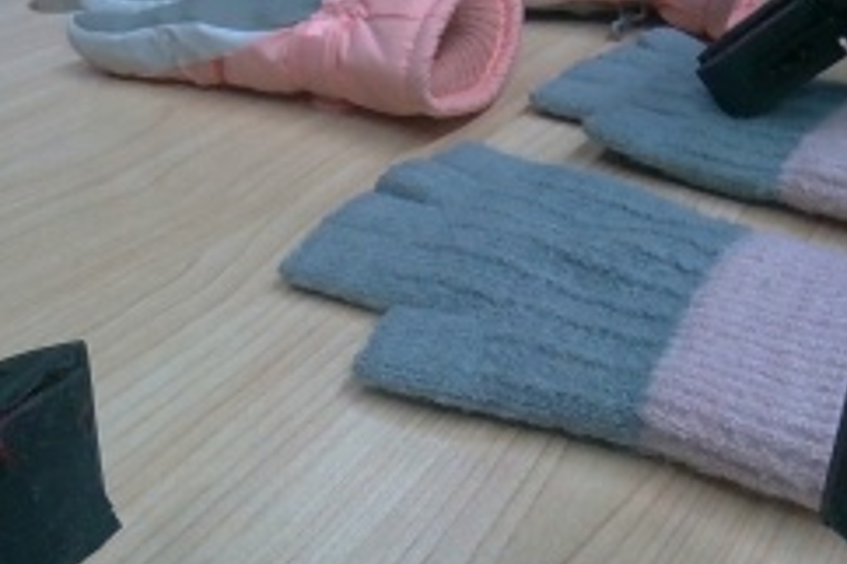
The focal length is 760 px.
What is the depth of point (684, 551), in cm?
14.6
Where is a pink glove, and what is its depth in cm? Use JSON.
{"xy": [358, 22], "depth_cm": 27.1}
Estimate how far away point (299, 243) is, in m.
0.215
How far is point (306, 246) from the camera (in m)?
0.213
